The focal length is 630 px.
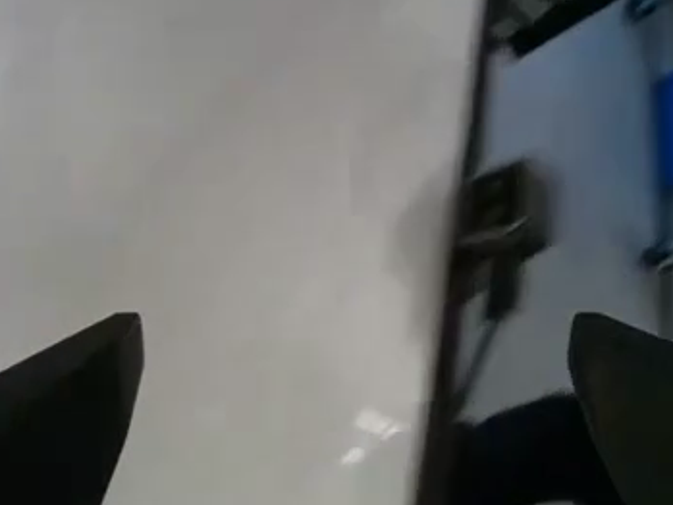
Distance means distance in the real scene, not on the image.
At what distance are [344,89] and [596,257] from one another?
188.0cm

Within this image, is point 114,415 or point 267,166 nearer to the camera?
point 114,415

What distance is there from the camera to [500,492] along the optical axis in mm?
344

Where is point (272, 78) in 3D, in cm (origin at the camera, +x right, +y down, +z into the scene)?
(-3.4, -9.1, 32.2)

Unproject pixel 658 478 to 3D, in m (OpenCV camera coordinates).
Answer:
(0.043, 0.030, 0.087)

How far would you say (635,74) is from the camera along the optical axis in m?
2.540

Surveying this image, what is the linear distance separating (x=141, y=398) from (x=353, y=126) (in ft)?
0.614

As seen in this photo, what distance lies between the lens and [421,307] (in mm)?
346

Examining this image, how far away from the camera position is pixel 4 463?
64mm

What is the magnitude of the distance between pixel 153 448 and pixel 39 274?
8.1 cm

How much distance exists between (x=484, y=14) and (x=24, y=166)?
0.344 meters

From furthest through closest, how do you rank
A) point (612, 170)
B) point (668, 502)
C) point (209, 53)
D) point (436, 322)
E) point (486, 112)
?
point (612, 170), point (486, 112), point (436, 322), point (209, 53), point (668, 502)

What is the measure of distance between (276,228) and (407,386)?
10.7cm

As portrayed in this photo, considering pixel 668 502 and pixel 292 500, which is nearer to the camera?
pixel 668 502

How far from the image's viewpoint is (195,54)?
297mm

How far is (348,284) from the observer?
320mm

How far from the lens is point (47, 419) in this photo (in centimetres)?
7.2

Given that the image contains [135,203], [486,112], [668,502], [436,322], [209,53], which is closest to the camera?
[668,502]

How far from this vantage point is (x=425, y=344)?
341 mm

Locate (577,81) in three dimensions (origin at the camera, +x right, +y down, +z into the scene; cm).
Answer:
(85.1, -60.8, 225.3)

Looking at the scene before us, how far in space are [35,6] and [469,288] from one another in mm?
260

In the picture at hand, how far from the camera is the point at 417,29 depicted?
0.403m
